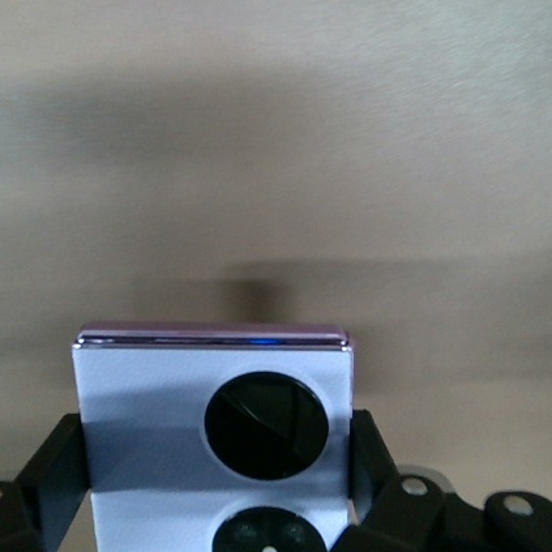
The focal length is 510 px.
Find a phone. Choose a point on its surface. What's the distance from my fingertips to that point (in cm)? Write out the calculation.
Where the fingertips would meet: at (217, 427), depth ≈ 16.4 cm
Phone: at (217, 423), depth ≈ 13.1 cm
Ahead = object depth - fingertip depth = 13.1 - 16.4 = -3.3 cm
Right of the fingertips ≈ 0.2 cm
Down from the fingertips ≈ -1.3 cm
Distance = sqrt(ahead^2 + right^2 + down^2) = sqrt((-3.3)^2 + 0.2^2 + (-1.3)^2) = 3.6 cm
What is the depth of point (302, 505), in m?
0.14
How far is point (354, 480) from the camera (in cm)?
13.8
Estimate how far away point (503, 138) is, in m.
0.17
